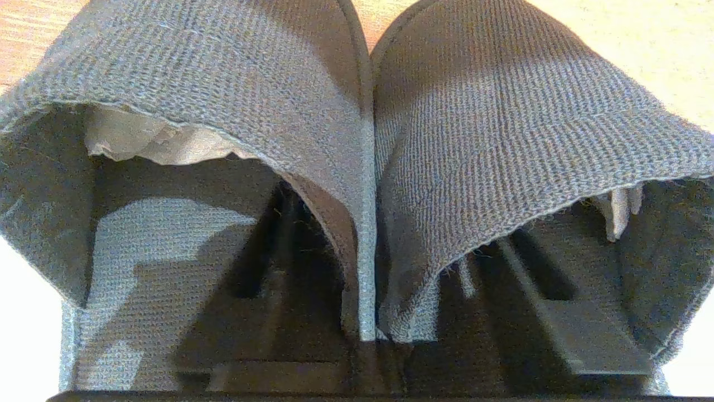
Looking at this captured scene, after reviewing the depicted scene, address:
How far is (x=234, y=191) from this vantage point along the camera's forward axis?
0.134 m
